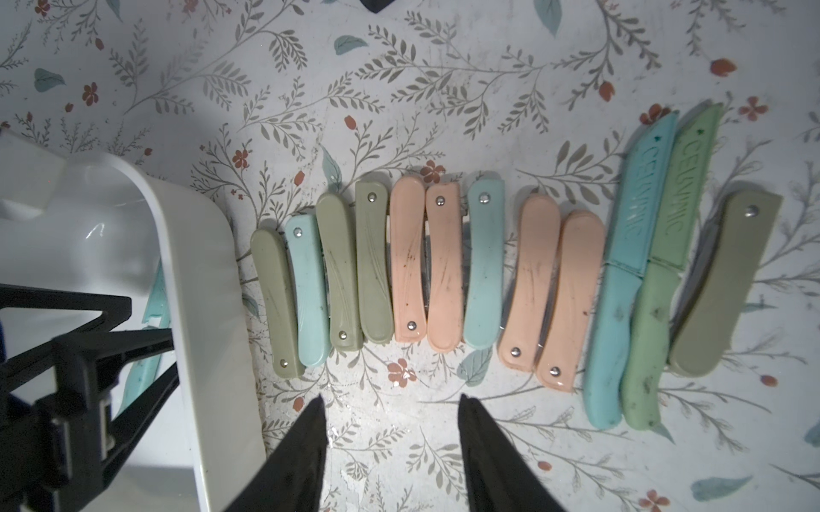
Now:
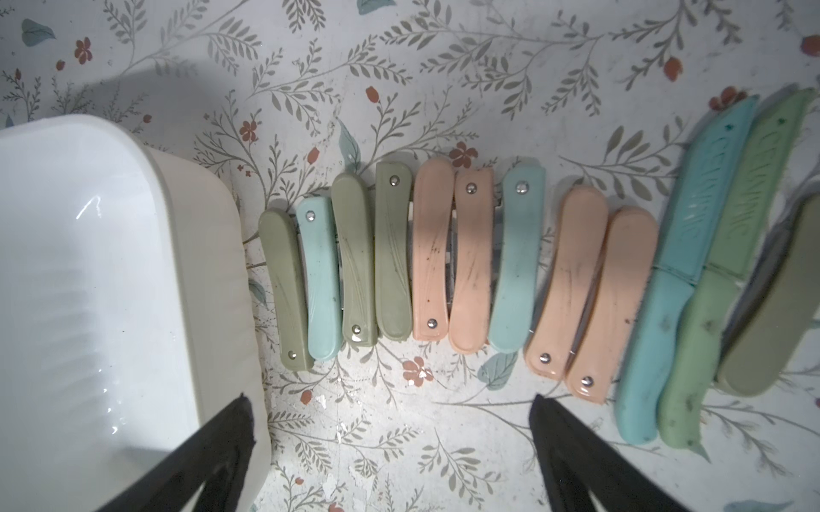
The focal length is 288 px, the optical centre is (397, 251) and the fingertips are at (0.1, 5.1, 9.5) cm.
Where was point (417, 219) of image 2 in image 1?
[393, 231]
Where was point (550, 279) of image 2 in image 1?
[515, 279]
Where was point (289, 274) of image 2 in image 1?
[280, 287]
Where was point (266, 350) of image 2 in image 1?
[260, 360]
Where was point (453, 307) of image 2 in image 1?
[430, 309]
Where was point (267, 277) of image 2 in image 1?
[259, 291]
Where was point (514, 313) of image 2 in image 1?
[485, 312]
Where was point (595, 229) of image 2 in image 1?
[550, 231]
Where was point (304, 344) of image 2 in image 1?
[295, 352]
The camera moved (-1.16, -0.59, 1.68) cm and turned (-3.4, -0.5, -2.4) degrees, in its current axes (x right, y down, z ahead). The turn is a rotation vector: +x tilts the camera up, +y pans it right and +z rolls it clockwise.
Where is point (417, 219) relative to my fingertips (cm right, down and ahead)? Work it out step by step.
In image 1: (393, 231)
Lens distortion: small
Corrected for the turn = (393, 231) rotated by (3.4, 0.5, 2.4) degrees = (397, 214)
Parallax in x = 397 - 417 = -20 px
Pixels from centre = 397 - 397 = 0 px
Depth = (focal length × move right - pixels from centre × move ahead) / parallax = (288 × (-1.16) - 0 × 1.68) / (-20) = (-334.08 - 0) / (-20) = -334.08 / (-20) = 16.7 cm
Right of the camera ≈ 1.2 cm
Down from the camera ≈ -1.7 cm
Offset = (right, down, depth) - fingertips = (1.2, -1.7, 16.7) - (0.1, 5.1, 9.5) = (1.1, -6.8, 7.2) cm
Would closing now pinch that exact spot? no
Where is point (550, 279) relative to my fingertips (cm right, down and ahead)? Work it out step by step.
In image 1: (515, 279)
Lens distortion: small
Corrected for the turn = (515, 279) rotated by (3.4, 0.5, 2.4) degrees = (516, 267)
Parallax in x = 516 - 550 = -34 px
Pixels from centre = 516 - 397 = 119 px
Depth = (focal length × move right - pixels from centre × move ahead) / parallax = (288 × (-1.16) - 119 × 1.68) / (-34) = (-334.08 - 199.92) / (-34) = -534 / (-34) = 15.7 cm
Right of the camera = (x - centre x) × depth / focal length = (550 - 397) × 15.7 / 288 = 8.3 cm
Down from the camera = (y - centre y) × depth / focal length = (279 - 251) × 15.7 / 288 = 1.5 cm
Offset = (right, down, depth) - fingertips = (8.3, 1.5, 15.7) - (0.1, 5.1, 9.5) = (8.2, -3.6, 6.2) cm
Would closing now pinch that exact spot? no
